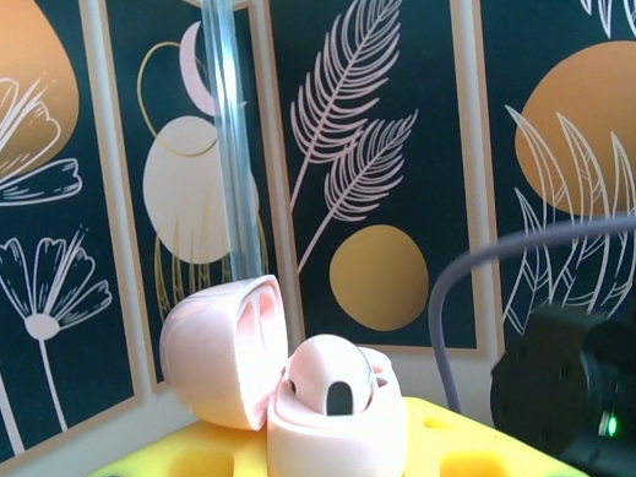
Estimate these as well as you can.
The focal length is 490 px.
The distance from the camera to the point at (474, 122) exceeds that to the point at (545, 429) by 52cm.
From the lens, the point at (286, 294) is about 90cm away.
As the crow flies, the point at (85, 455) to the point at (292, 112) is 61cm.
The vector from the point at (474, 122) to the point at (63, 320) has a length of 62cm.
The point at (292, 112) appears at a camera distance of 85cm.
